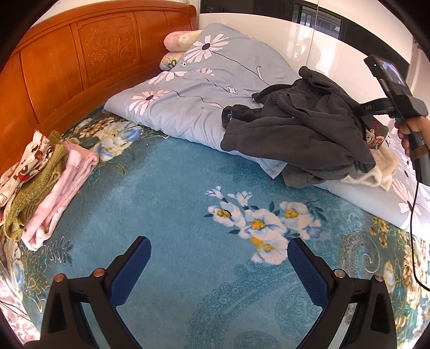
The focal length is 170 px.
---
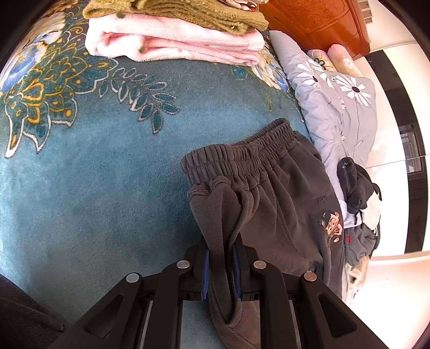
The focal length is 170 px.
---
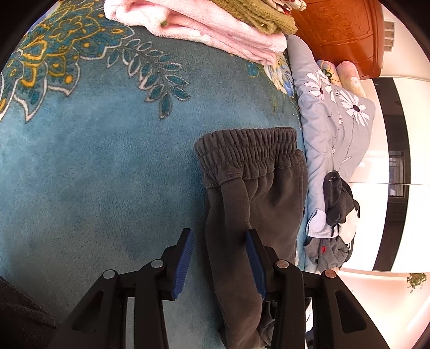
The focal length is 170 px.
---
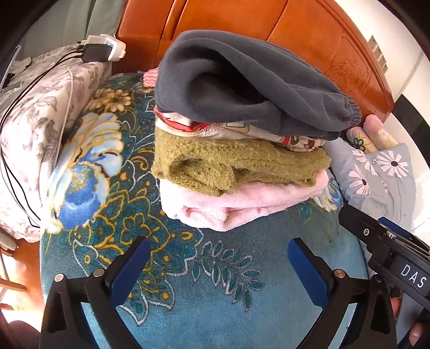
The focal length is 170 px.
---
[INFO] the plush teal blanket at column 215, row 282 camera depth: 166 millimeters
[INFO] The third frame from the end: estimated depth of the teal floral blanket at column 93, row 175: 111 millimeters
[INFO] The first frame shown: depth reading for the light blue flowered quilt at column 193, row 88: 484 millimeters
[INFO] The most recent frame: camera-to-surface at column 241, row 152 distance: 122 millimeters
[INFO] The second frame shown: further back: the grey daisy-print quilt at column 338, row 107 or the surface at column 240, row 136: the grey daisy-print quilt at column 338, row 107
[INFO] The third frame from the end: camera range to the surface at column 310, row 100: 344 millimeters
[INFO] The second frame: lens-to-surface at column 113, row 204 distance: 119 millimeters
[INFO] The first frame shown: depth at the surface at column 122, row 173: 342 millimeters
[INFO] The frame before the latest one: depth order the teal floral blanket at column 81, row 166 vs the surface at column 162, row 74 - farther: the surface at column 162, row 74
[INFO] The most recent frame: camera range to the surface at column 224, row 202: 175 millimeters
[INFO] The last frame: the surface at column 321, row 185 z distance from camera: 247 millimeters
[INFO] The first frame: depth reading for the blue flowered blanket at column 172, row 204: 301 millimeters
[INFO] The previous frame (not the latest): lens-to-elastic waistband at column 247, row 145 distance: 141 millimeters
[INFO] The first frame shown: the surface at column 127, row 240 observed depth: 247 millimeters
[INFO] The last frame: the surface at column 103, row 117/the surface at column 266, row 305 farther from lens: the surface at column 103, row 117
